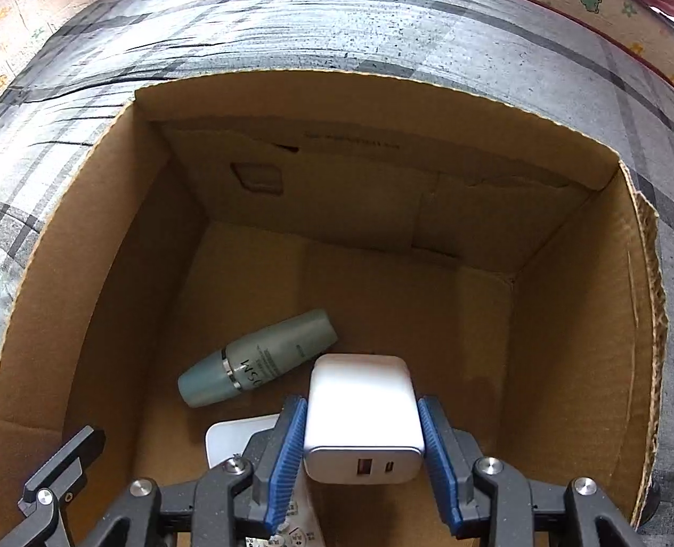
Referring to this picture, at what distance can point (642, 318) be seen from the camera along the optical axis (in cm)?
6.4

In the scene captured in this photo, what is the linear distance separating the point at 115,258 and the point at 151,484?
10.5cm

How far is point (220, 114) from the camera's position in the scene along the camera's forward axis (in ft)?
0.42

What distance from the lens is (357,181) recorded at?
150mm

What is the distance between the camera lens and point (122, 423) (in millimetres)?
144

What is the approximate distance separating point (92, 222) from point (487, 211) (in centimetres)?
17.8

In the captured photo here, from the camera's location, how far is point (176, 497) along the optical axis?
0.06 meters

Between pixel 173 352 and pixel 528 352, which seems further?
pixel 173 352

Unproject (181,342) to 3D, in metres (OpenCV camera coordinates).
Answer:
(-0.096, 0.039, 0.181)

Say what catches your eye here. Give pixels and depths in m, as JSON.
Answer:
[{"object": "open cardboard box", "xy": [583, 355], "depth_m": 0.093}, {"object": "pale green bottle", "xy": [258, 360], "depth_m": 0.150}, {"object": "white charger block", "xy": [362, 414], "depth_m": 0.101}]

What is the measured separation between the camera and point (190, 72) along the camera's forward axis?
339 mm

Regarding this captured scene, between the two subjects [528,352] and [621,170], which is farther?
[528,352]

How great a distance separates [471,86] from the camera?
282mm

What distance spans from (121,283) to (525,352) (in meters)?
0.21

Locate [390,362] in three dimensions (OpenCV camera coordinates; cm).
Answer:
(2.2, 3.7, 13.1)

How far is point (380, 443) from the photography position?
9.1 cm

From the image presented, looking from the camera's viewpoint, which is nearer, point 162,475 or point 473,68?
point 162,475

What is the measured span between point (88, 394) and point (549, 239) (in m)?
0.24
